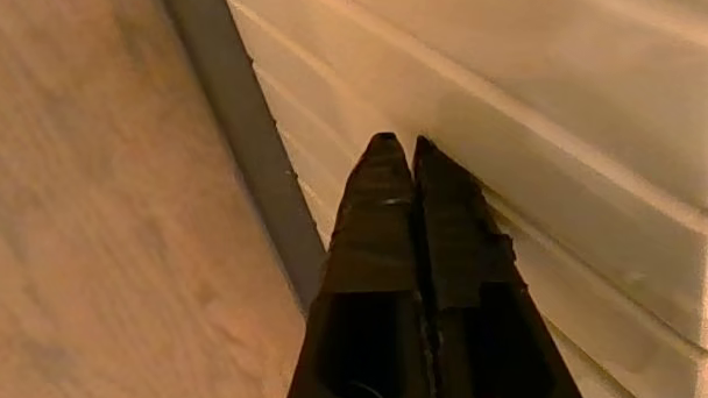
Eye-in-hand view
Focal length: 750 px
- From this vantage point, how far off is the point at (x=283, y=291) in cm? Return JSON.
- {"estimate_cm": 64.2}
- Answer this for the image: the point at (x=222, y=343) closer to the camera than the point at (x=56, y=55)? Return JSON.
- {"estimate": false}
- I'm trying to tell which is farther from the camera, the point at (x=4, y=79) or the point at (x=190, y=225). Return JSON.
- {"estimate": "point at (x=190, y=225)"}
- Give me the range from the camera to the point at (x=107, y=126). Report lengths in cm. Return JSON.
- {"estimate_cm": 48.7}
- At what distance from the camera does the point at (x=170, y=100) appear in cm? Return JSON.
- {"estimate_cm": 50.2}
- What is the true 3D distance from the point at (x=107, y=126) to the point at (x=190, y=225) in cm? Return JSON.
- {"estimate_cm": 10.5}
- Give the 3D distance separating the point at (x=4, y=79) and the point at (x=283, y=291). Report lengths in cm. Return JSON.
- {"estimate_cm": 29.2}
